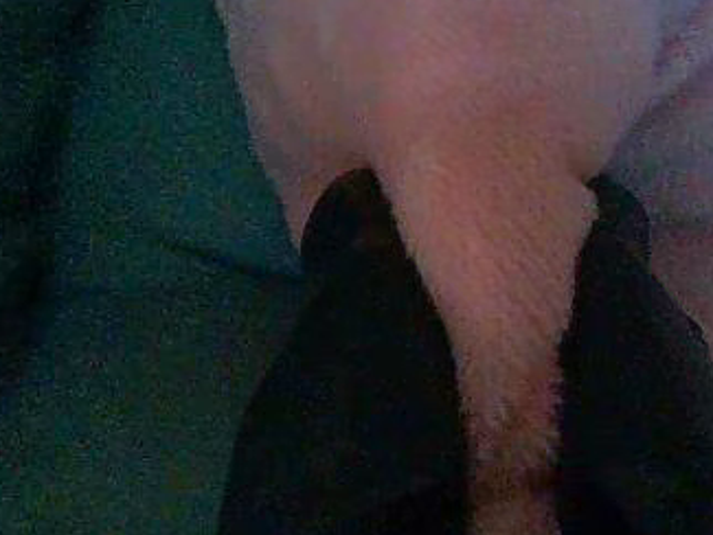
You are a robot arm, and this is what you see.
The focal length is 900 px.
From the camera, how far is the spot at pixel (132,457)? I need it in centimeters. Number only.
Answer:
16.2
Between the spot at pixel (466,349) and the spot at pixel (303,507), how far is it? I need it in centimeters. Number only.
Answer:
1.6
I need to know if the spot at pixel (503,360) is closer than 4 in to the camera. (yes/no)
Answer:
yes
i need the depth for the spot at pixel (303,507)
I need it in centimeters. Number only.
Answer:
5.9
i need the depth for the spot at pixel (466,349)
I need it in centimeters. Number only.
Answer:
6.5
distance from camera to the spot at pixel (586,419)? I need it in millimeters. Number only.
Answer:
61
